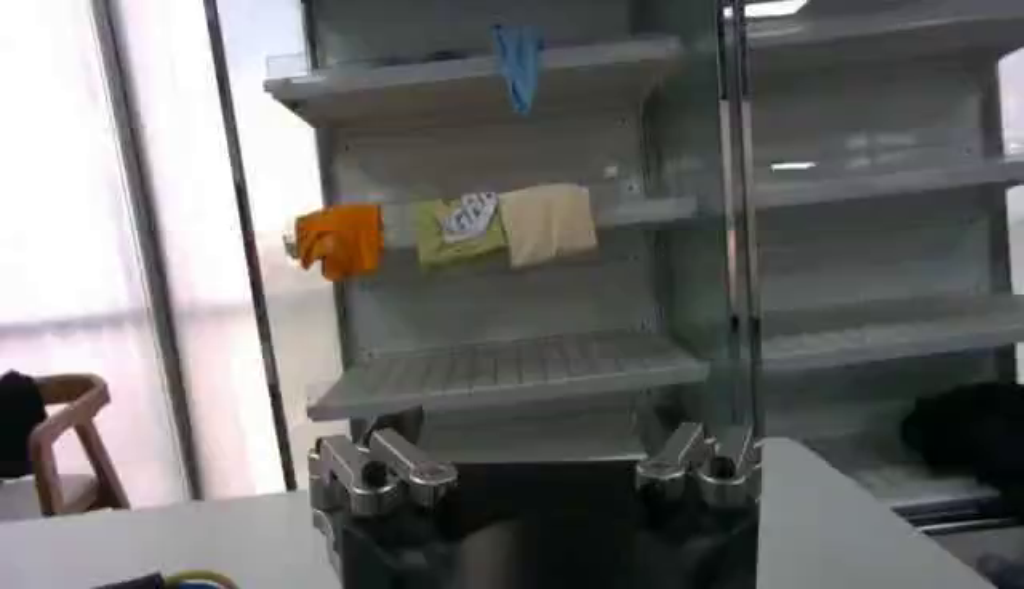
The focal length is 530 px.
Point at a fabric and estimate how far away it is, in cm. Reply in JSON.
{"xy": [460, 234], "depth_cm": 112.8}
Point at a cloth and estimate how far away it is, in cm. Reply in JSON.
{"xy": [546, 212], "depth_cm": 113.4}
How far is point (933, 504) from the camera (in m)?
1.178
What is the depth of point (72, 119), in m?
1.717
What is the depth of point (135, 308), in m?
1.804
